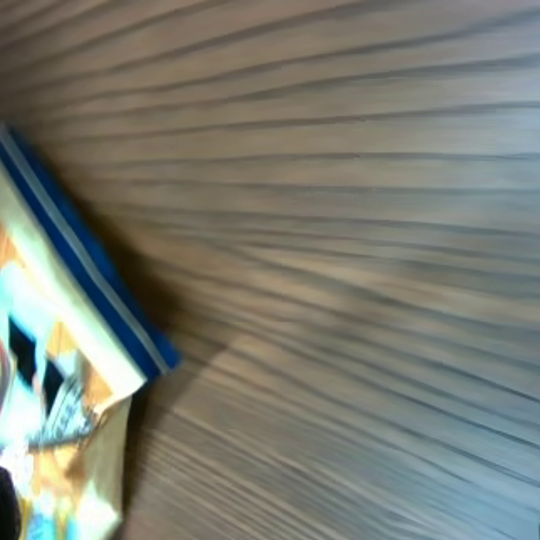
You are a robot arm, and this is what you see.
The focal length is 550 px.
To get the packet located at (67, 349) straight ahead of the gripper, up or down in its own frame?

down

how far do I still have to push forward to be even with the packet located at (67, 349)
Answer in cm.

9.9 cm

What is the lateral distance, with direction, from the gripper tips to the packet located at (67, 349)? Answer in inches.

left by 3.0 in

